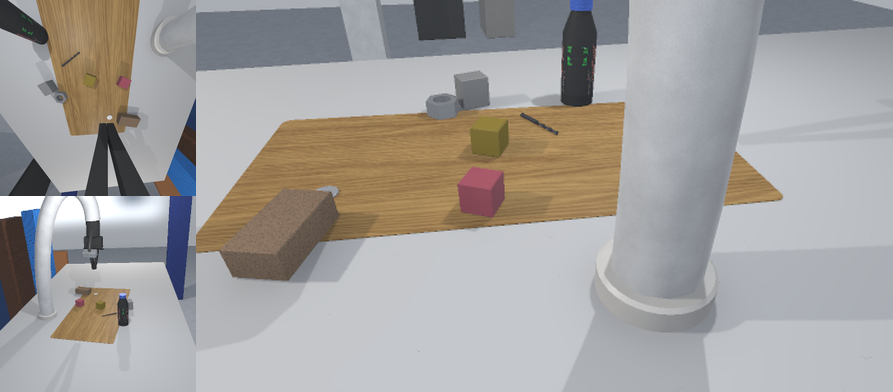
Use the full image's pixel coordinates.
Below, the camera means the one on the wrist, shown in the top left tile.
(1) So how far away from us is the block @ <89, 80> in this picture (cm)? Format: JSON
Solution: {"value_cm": 23.9}
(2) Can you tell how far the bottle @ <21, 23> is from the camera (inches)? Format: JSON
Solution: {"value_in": 5.6}
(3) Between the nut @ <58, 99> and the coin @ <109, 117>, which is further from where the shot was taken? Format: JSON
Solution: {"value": "coin"}
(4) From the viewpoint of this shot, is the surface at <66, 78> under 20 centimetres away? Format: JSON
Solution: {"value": false}
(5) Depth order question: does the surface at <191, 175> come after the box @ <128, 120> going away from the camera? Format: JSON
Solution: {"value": true}
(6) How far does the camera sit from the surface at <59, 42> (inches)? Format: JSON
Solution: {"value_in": 8.9}
